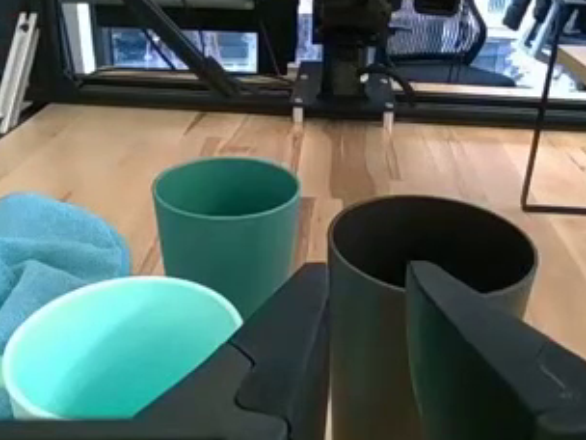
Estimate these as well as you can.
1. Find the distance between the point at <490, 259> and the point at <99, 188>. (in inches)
16 inches
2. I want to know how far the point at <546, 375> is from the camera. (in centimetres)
7 centimetres
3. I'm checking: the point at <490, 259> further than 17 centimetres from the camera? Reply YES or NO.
YES
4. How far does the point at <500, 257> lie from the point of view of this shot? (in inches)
10 inches
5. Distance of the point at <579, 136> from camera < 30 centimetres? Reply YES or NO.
NO
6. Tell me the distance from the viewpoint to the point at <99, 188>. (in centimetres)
57 centimetres
